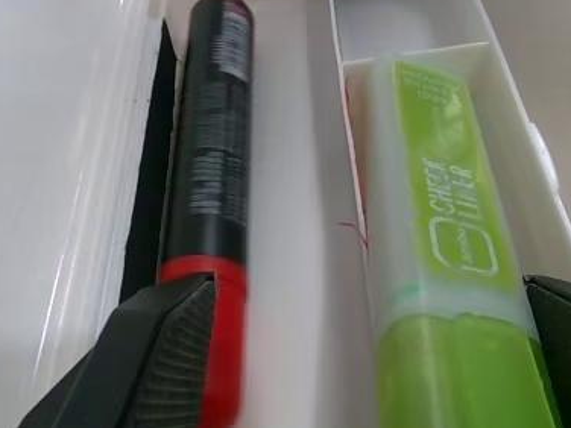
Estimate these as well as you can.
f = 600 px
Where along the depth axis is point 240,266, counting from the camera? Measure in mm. 117 mm
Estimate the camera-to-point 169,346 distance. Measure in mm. 77 mm
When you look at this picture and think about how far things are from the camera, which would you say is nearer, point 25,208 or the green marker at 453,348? The green marker at 453,348
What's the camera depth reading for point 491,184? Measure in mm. 109 mm
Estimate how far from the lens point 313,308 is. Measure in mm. 121 mm
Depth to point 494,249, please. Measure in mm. 96 mm
